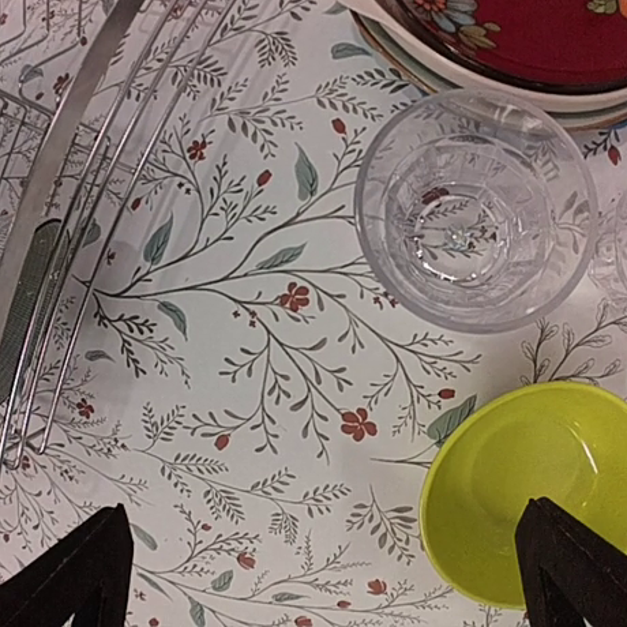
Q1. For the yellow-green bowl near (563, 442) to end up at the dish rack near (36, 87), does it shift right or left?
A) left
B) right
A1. A

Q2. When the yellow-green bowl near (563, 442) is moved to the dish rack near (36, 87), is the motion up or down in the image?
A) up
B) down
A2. A

